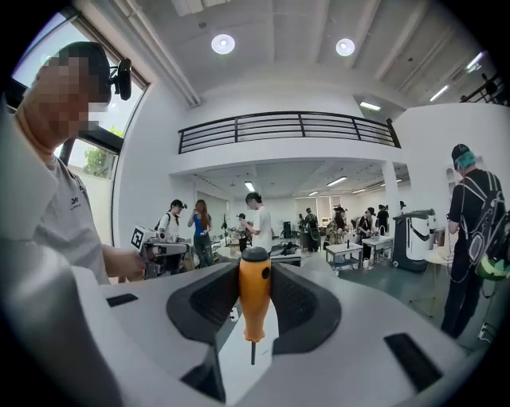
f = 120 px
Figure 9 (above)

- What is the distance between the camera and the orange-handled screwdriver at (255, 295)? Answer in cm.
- 9 cm
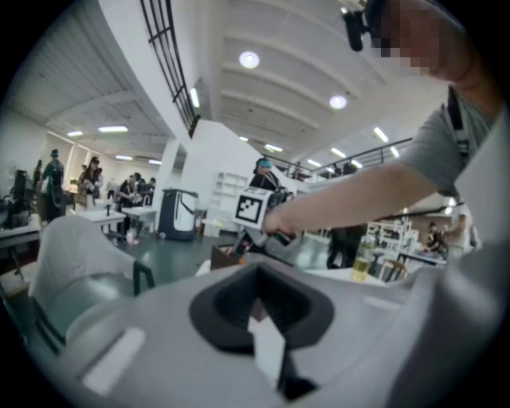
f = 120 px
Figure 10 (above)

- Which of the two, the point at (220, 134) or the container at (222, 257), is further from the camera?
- the point at (220, 134)
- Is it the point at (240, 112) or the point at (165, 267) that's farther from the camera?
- the point at (240, 112)
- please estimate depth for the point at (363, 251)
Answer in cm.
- 37 cm
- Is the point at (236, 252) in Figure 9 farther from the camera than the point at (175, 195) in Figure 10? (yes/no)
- yes
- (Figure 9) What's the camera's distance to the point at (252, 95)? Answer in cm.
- 263 cm
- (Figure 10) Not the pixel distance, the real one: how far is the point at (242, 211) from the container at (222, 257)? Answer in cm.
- 15 cm
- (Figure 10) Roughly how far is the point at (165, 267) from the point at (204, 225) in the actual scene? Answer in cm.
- 194 cm
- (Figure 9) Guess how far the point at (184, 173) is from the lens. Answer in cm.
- 254 cm
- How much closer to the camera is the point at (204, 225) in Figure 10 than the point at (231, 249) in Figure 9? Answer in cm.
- 138 cm
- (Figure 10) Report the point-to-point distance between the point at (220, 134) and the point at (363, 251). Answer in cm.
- 435 cm
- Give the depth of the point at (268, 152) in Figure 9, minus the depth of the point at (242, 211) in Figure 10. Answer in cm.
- 198 cm
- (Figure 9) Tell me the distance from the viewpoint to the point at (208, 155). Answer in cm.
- 236 cm
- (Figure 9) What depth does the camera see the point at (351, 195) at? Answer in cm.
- 543 cm
